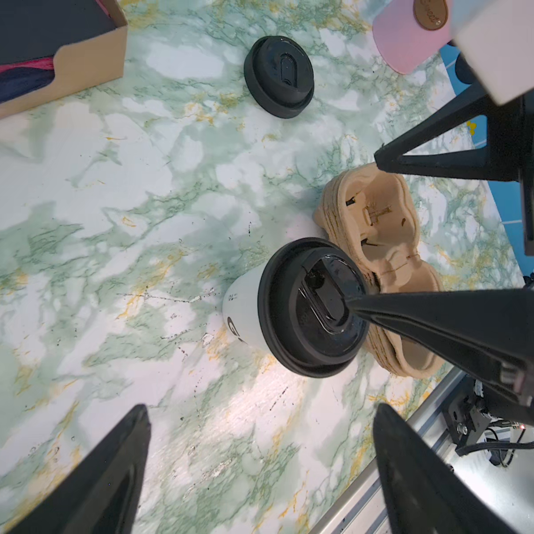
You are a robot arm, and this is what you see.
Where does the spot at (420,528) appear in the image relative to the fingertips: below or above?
Below.
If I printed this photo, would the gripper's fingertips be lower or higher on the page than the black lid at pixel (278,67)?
Lower.
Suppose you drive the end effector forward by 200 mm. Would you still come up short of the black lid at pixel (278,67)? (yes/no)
Yes.
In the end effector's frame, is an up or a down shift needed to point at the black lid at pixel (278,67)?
Up.
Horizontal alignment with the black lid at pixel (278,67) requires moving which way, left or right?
Right.
